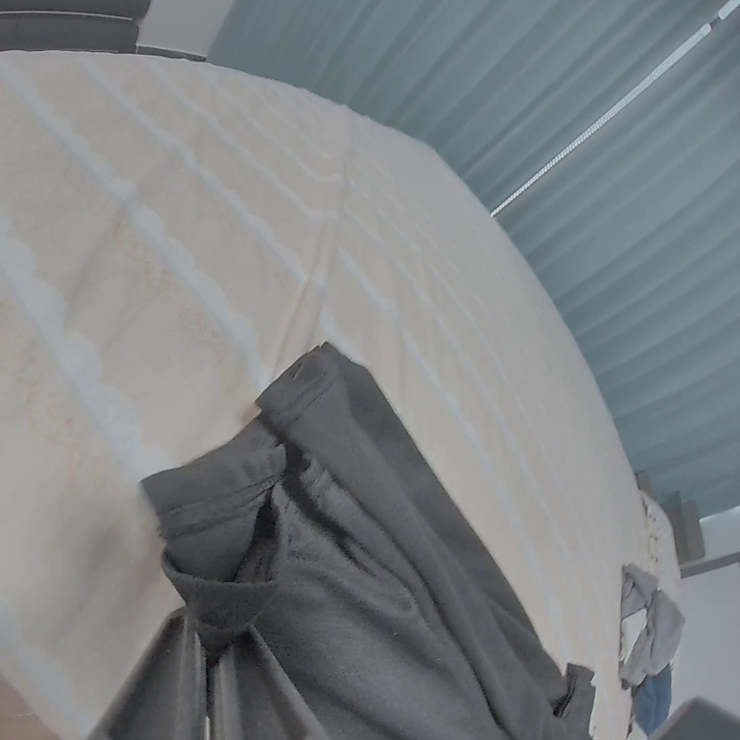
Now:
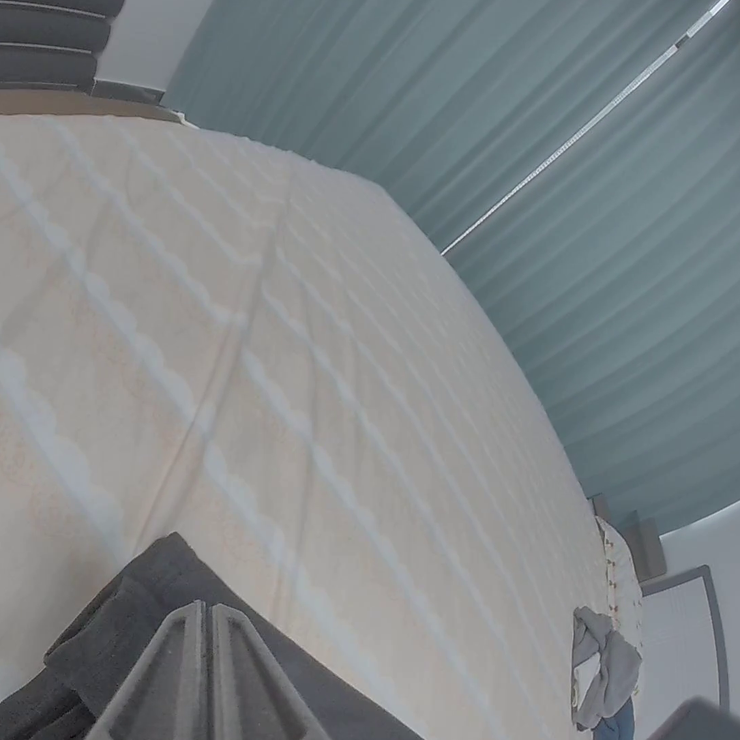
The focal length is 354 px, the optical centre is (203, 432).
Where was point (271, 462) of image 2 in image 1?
[368, 335]
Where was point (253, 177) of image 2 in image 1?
[318, 121]
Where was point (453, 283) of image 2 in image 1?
[504, 244]
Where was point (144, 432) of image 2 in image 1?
[264, 286]
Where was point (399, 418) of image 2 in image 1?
[467, 335]
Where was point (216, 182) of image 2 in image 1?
[288, 120]
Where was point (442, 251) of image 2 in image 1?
[491, 217]
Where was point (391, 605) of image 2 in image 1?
[474, 490]
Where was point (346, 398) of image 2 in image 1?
[422, 305]
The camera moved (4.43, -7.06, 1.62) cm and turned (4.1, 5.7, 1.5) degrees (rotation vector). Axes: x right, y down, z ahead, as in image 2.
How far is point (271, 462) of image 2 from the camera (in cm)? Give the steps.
In image 1: (368, 335)
Lens distortion: too large to triangulate
Depth by eye: about 22.1 cm
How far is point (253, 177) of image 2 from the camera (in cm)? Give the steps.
In image 1: (318, 121)
Lens distortion: too large to triangulate
Depth by eye: about 42.5 cm
